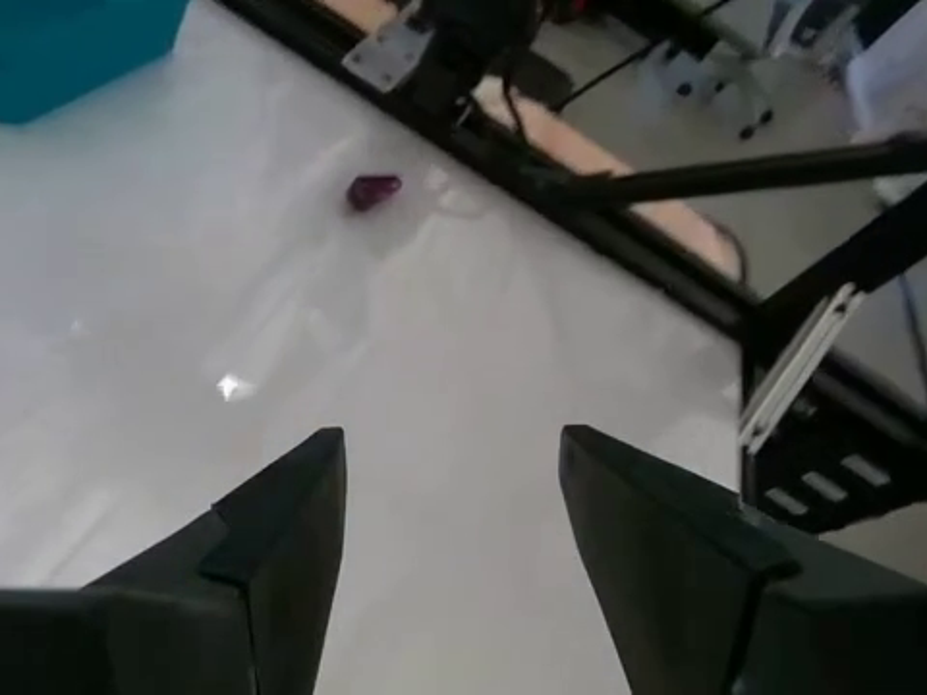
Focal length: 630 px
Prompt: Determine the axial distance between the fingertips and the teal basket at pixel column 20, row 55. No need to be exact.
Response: 11 in

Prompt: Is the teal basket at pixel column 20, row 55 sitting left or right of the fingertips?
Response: left

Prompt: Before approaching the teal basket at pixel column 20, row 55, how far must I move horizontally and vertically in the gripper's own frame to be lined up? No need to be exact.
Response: left 9 in; up 4 in

